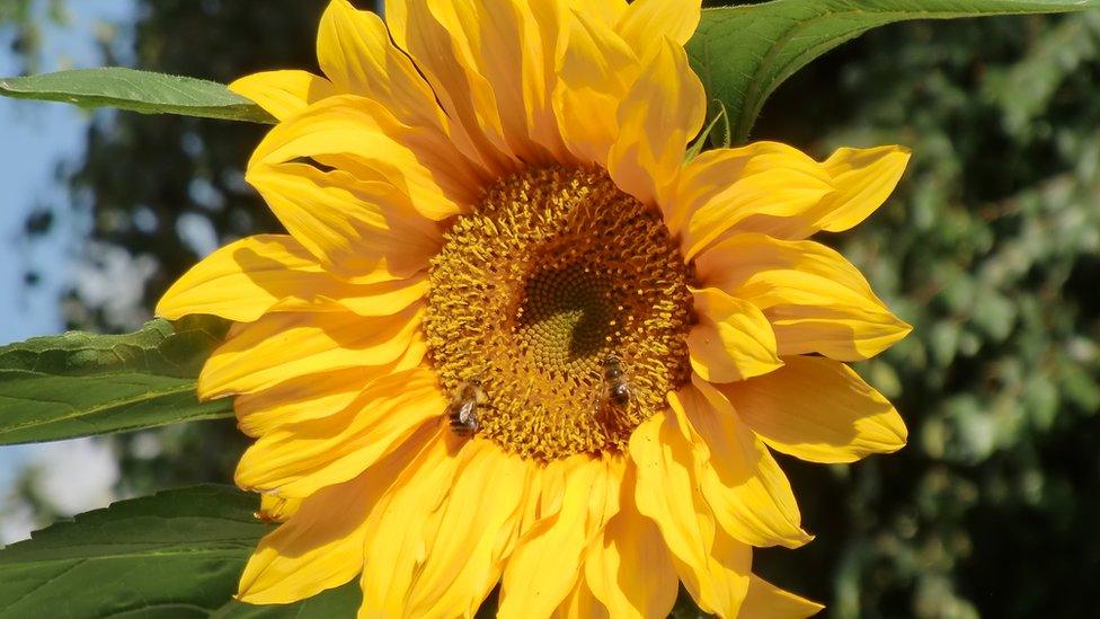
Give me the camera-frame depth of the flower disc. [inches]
around 20.9 inches
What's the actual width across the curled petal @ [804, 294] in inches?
around 1.0 inches
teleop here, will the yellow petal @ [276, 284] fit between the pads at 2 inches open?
yep
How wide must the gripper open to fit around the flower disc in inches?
around 2.7 inches
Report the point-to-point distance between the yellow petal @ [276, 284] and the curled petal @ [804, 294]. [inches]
around 5.0 inches
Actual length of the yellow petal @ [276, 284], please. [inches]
around 2.4 inches
